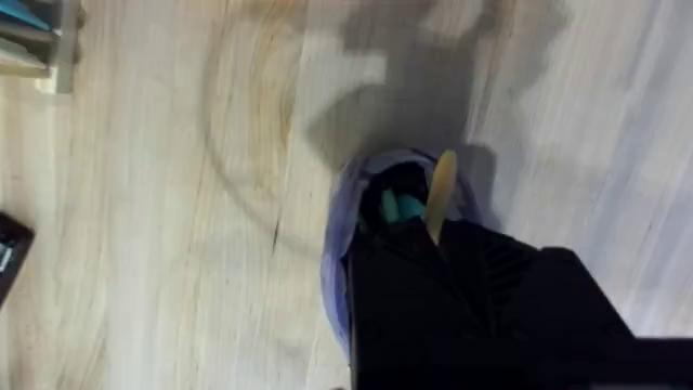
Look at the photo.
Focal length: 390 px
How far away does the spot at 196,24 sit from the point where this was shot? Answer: About 0.280 m
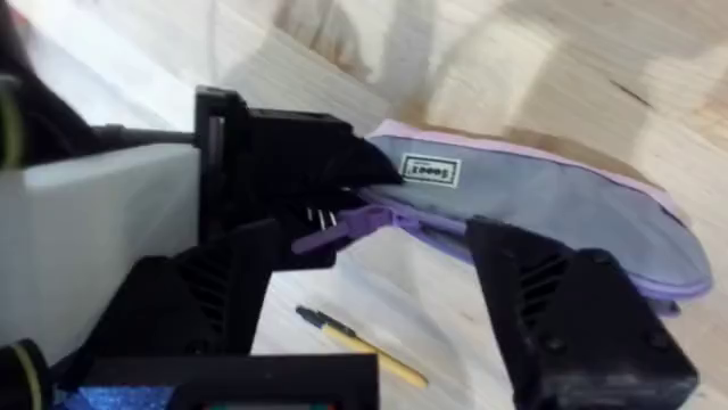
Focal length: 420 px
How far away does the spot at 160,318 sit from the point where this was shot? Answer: About 0.119 m
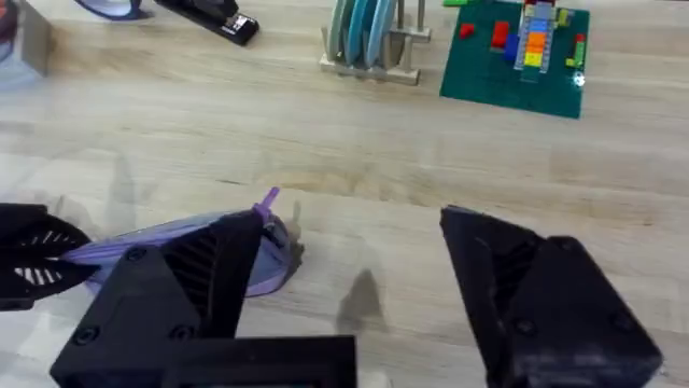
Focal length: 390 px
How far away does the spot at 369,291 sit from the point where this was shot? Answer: About 0.411 m
